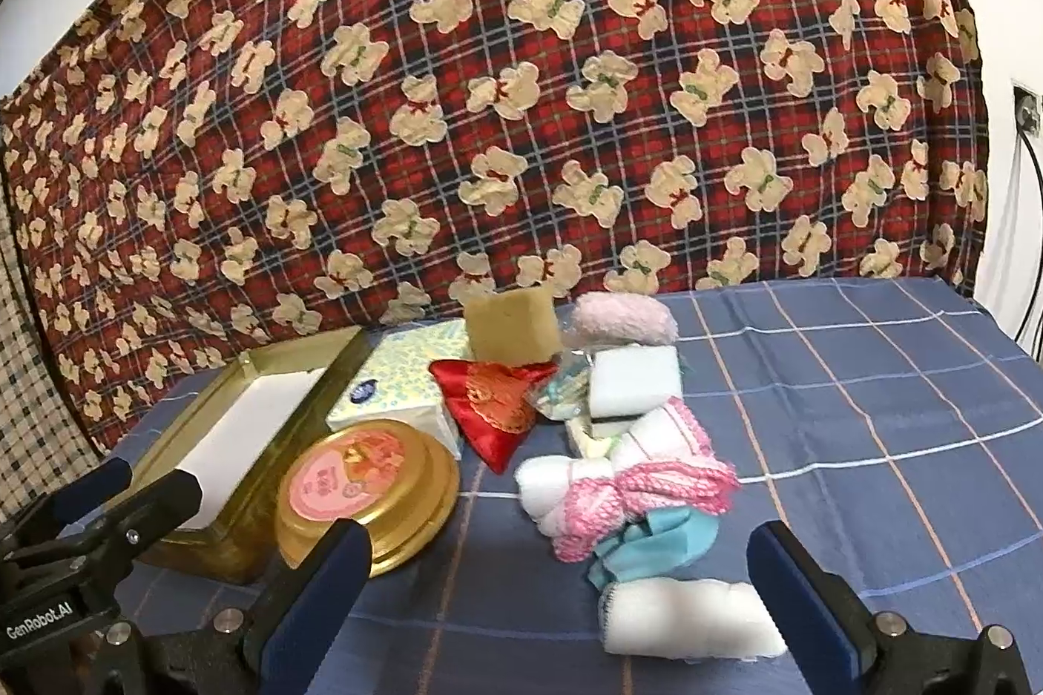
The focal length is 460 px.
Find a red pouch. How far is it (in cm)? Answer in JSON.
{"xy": [484, 394], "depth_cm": 29.9}
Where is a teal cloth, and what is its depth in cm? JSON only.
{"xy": [670, 538], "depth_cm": 18.9}
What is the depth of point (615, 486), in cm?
21.7
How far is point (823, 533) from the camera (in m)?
0.207
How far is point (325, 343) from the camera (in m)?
0.458
